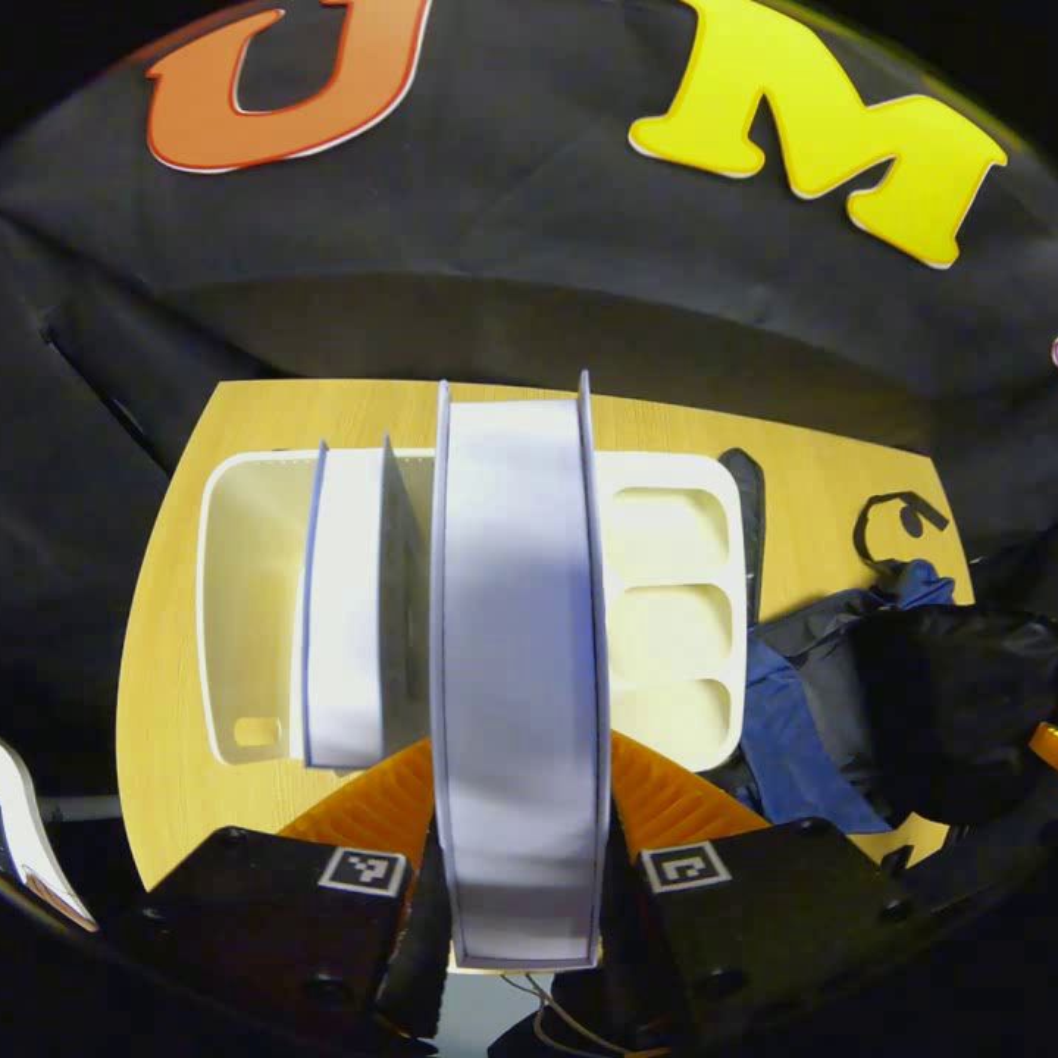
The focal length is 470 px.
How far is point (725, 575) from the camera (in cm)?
27.9
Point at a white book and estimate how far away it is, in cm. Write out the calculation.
Location: (520, 656)
Edges: (431, 678), (605, 670)
Apparent size = √((605 - 431)² + (678 - 670)²) = 174 px
Actual size ≈ 4.1 cm
Depth = focal length · actual size / apparent size = 470 · 4.1 / 174 = 11.1 cm
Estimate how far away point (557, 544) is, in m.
0.115
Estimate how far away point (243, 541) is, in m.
0.299
